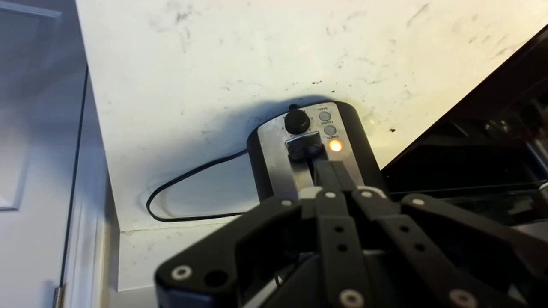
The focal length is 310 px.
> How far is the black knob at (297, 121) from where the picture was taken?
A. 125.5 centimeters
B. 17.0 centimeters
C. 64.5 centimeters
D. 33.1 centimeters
D
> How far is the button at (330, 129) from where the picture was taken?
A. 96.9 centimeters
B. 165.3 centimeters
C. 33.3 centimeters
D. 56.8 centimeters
C
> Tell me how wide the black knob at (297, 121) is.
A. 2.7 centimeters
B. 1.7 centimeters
A
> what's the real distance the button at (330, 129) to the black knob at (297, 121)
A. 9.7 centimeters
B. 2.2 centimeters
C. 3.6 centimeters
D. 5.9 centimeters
C
